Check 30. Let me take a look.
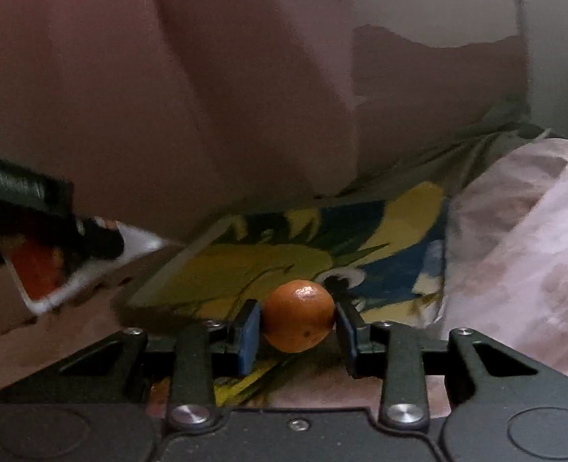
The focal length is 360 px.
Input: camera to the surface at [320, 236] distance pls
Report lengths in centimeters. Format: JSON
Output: {"value_cm": 48.4}
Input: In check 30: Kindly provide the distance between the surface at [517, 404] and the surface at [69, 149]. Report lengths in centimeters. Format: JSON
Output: {"value_cm": 55.1}
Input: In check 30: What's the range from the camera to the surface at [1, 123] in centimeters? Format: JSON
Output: {"value_cm": 41.2}
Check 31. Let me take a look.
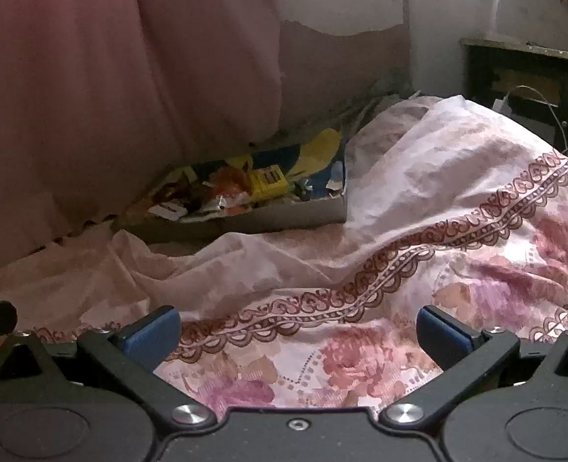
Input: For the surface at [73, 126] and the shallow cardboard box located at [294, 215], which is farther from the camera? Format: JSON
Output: {"value": "surface at [73, 126]"}
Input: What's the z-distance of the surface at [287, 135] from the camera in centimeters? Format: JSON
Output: {"value_cm": 71.2}
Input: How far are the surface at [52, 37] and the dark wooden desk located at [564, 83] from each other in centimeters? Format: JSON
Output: {"value_cm": 103.1}
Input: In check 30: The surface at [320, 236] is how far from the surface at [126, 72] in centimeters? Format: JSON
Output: {"value_cm": 34.0}
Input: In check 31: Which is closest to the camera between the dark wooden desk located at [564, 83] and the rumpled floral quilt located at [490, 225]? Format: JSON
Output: {"value": "rumpled floral quilt"}
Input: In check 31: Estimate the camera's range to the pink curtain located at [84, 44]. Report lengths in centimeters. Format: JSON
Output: {"value_cm": 49.0}
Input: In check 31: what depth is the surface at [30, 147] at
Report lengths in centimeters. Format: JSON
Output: {"value_cm": 53.4}
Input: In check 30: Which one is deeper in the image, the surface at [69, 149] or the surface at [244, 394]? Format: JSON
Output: {"value": "surface at [69, 149]"}
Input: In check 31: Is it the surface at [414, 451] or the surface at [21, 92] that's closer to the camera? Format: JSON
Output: {"value": "surface at [414, 451]"}
